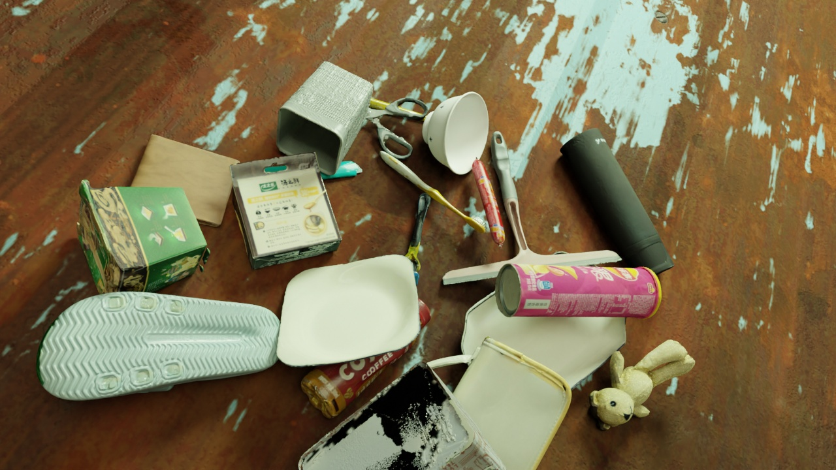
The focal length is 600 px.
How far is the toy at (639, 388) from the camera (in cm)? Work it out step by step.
Opposite edges: (679, 342), (599, 426)
True size parallel to the image plane ≈ 15.5 cm
Size in pixels = √((679 − 599)² + (426 − 342)²) = 116 px
Distance = focal length × true size ÷ size in pixels = 600 × 15.5 ÷ 116 = 80.2 cm
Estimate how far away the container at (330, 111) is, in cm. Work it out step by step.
Opposite edges: (333, 64), (287, 155)
True size parallel to the image plane ≈ 13.8 cm
Size in pixels = √((333 − 287)² + (155 − 64)²) = 102 px
Distance = focal length × true size ÷ size in pixels = 600 × 13.8 ÷ 102 = 81.2 cm
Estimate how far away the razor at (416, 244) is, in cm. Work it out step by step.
Opposite edges: (428, 194), (415, 284)
True size parallel to the image plane ≈ 12.3 cm
Size in pixels = √((428 − 415)² + (284 − 194)²) = 91 px
Distance = focal length × true size ÷ size in pixels = 600 × 12.3 ÷ 91 = 81.1 cm
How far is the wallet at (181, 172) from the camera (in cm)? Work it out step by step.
Opposite edges: (138, 166), (229, 195)
True size parallel to the image plane ≈ 12.1 cm
Size in pixels = √((229 − 138)² + (195 − 166)²) = 96 px
Distance = focal length × true size ÷ size in pixels = 600 × 12.1 ÷ 96 = 75.6 cm
